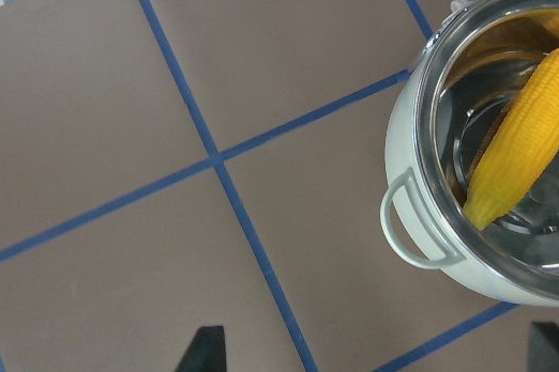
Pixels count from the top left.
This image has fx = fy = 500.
The gripper should point straight at the corn seen at (550,103). How far must it move in each in-plane direction? Answer in a sentence. -> In the wrist camera view, aligning the jaws with the corn seen at (550,103) takes a move of 16 cm right and 8 cm up.
Tool tip moves 10 cm along its heading. Still short of the corn seen at (550,103) afterwards? Write 1 for yes and 0 for no. -> 1
